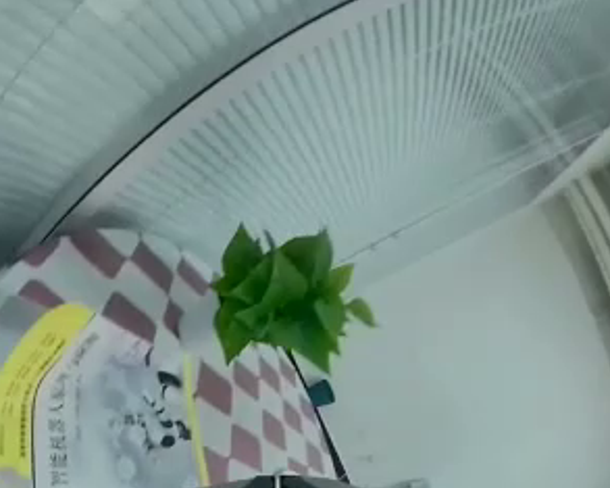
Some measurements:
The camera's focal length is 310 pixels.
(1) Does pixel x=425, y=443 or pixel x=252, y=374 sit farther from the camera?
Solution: pixel x=425, y=443
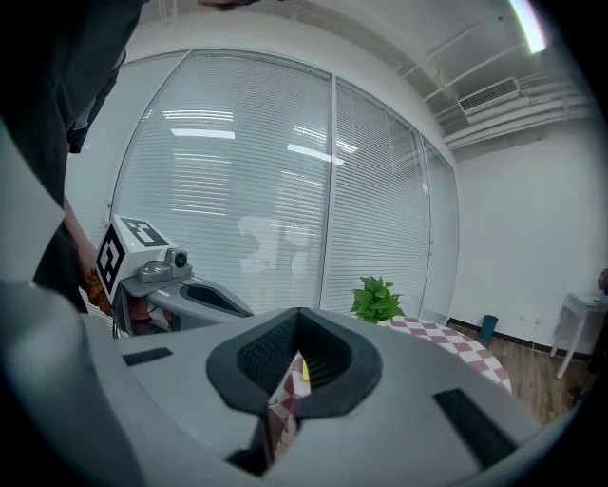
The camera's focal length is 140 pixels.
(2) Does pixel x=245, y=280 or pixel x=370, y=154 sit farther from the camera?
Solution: pixel x=370, y=154
